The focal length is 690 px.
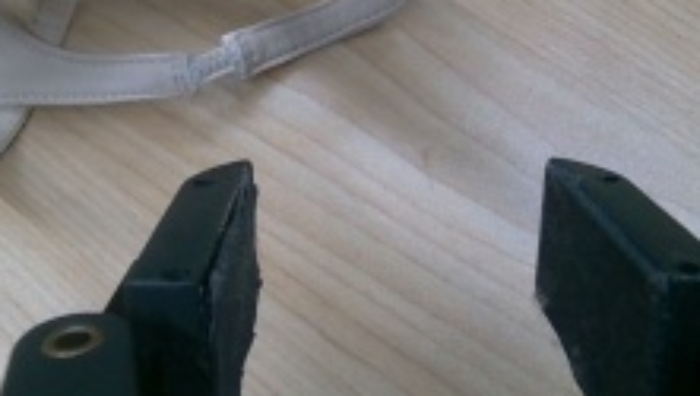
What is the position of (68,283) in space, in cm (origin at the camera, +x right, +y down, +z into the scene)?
(-6.4, 1.9, 15.7)

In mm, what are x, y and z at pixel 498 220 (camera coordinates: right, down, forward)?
(35, 5, 162)

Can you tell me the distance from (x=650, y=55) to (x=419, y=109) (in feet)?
0.201

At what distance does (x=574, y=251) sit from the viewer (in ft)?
0.301

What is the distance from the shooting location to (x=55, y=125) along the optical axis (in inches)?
6.54

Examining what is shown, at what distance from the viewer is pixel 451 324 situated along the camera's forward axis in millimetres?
155

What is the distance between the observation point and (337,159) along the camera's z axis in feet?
0.541

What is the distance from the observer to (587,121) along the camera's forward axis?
0.168m

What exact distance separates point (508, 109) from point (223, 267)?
0.358ft

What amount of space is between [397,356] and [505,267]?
3.2 centimetres

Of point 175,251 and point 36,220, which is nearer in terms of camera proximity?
point 175,251

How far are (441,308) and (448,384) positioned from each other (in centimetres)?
1.6

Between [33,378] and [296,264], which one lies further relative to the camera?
[296,264]

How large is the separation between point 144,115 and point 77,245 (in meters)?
0.035

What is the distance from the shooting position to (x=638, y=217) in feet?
0.270

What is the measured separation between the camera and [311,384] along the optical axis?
15.2cm

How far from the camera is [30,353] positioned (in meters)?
0.066

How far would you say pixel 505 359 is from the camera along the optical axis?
15.4 cm

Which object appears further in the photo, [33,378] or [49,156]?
[49,156]

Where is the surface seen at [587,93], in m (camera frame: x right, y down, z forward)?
(0.059, -0.026, 0.170)

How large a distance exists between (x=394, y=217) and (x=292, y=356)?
0.128ft
